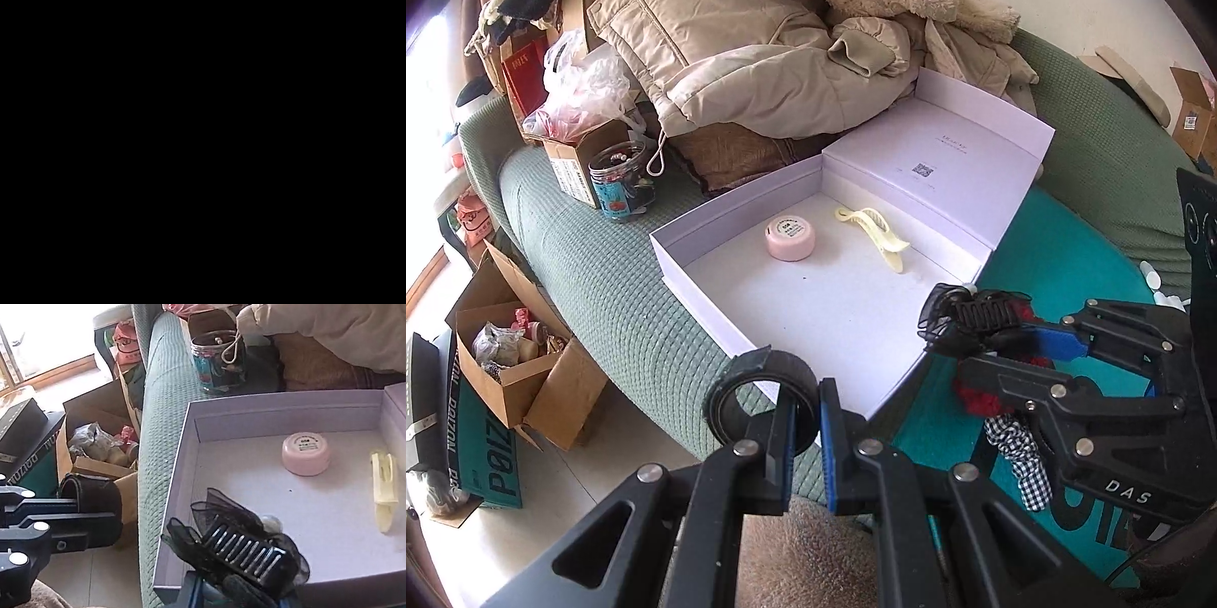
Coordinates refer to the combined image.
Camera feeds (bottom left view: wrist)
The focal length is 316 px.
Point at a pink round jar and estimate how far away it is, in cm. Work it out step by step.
Position in the image: (306, 452)
Edge pixels: (281, 451), (330, 457)
Span in the image = sqrt((330 - 281)^2 + (457 - 451)^2) = 49 px
Actual span ≈ 4.9 cm
Depth = focal length * actual span / span in the image = 316 * 4.9 / 49 = 31.6 cm
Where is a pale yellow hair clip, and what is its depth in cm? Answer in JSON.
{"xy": [384, 485], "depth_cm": 24.7}
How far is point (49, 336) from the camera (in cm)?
174.8
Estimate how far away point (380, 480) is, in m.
0.251
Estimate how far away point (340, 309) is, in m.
0.280
